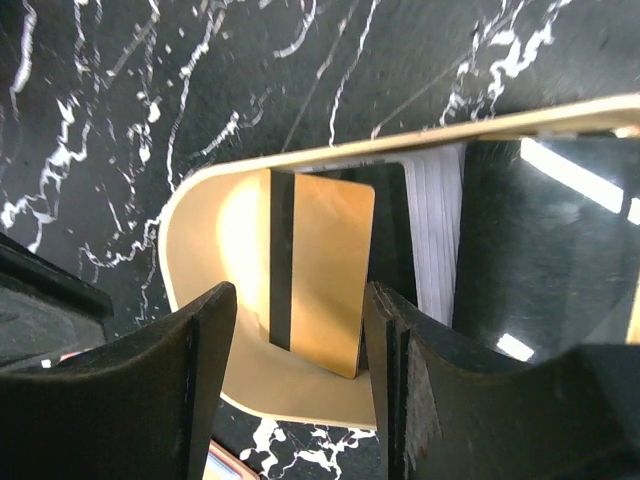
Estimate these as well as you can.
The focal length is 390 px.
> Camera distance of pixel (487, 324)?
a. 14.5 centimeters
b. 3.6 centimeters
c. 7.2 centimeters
a
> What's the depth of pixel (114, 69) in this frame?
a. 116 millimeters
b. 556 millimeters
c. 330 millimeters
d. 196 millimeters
d
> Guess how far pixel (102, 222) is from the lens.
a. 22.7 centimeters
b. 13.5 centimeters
a
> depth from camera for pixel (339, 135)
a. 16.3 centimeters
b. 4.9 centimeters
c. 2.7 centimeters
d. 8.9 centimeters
a
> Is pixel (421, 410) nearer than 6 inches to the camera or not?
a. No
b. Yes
b
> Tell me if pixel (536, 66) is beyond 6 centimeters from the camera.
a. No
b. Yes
b
